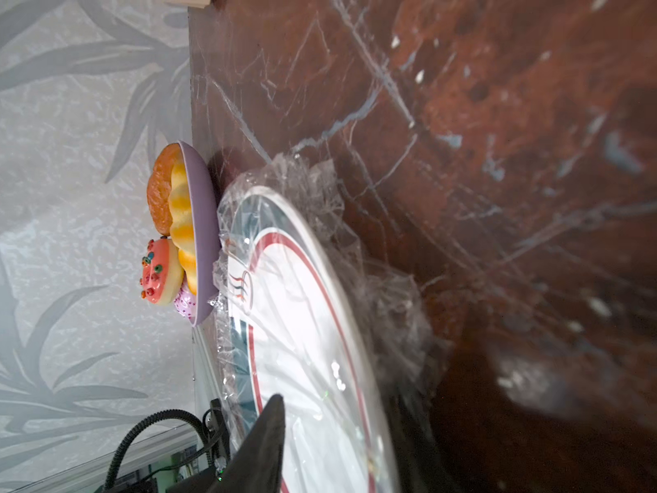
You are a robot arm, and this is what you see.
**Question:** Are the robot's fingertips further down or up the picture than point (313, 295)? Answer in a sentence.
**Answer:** In the picture, the robot's fingertips appear further down.

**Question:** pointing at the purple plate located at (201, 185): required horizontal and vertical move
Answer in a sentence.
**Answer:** I'd say 12.6 cm left and 2.1 cm up.

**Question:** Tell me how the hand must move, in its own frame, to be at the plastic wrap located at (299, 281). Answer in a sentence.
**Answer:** Go 1.6 cm left, 2.2 cm up and 3.9 cm forward.

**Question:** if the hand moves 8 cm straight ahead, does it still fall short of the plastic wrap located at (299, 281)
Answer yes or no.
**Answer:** no

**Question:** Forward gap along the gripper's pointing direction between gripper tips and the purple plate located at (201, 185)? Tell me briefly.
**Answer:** 19.3 cm more.

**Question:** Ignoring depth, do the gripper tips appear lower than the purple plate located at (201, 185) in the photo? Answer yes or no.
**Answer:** Yes.

